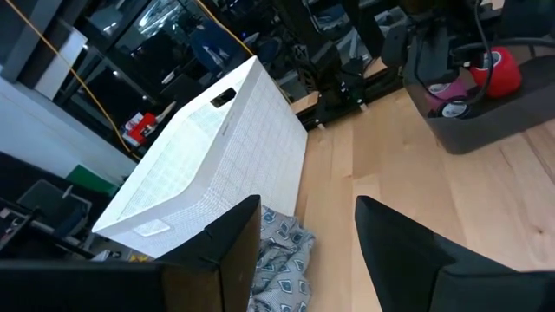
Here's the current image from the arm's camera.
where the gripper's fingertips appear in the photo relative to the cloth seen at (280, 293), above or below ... above
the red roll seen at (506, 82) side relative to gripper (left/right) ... right
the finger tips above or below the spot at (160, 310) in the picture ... above
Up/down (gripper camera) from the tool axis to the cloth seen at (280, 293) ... down
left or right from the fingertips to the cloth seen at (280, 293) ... left
